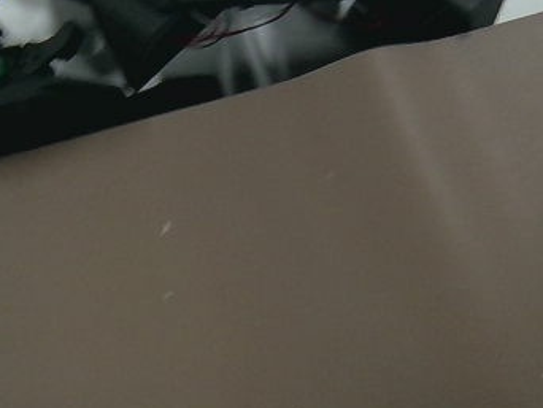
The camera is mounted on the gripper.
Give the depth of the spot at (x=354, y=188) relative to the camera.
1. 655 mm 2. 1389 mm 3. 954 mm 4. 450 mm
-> 4
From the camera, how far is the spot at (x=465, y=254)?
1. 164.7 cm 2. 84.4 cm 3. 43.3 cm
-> 3
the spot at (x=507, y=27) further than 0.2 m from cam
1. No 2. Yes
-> 2
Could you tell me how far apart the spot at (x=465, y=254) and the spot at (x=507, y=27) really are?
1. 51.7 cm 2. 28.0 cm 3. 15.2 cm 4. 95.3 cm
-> 3
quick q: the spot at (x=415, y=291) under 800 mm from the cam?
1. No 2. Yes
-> 2
